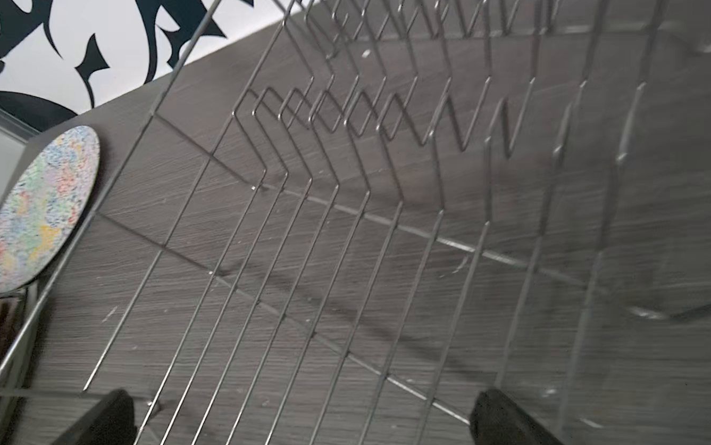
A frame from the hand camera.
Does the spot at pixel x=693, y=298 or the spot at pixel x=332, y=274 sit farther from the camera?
spot at pixel x=332, y=274
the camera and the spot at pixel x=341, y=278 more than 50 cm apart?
No
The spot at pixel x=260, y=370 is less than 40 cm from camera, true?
Yes
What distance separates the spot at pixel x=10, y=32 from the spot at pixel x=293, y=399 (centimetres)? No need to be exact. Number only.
66
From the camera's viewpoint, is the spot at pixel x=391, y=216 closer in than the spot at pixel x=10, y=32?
Yes
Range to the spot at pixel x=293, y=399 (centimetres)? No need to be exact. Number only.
24
